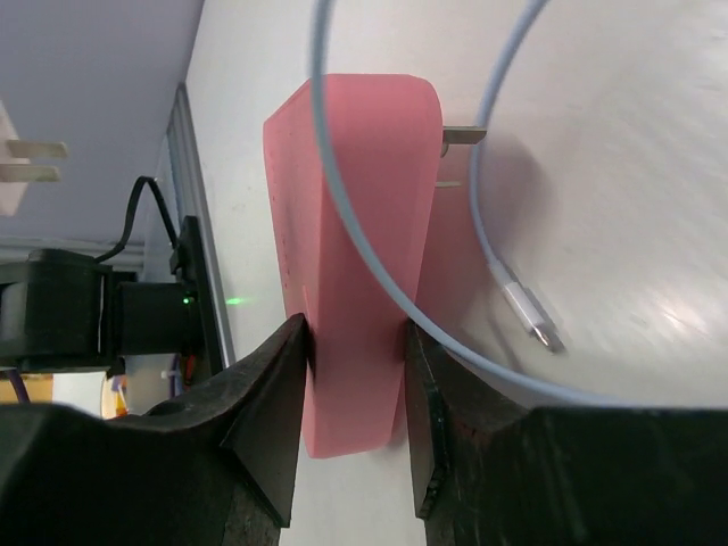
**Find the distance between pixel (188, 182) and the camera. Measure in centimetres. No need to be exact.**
The depth is 47 centimetres.

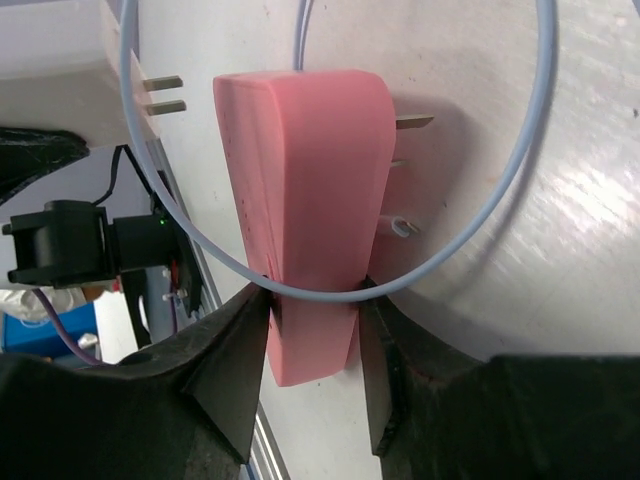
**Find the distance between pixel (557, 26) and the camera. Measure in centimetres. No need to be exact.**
The depth is 9 centimetres.

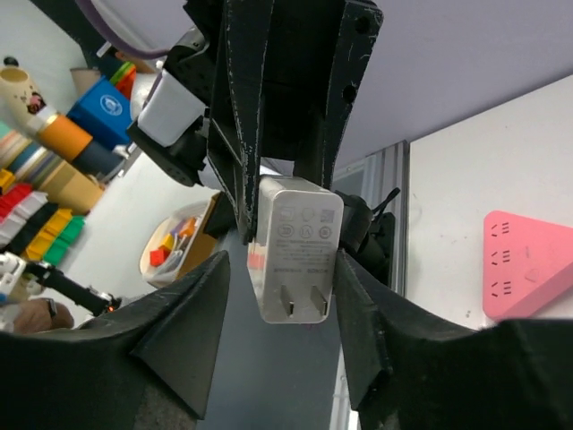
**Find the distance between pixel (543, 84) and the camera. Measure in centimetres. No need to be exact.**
The depth is 59 centimetres.

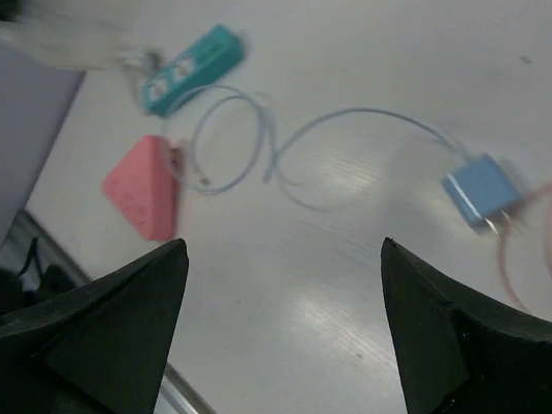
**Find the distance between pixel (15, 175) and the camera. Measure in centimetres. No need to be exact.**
The depth is 77 centimetres.

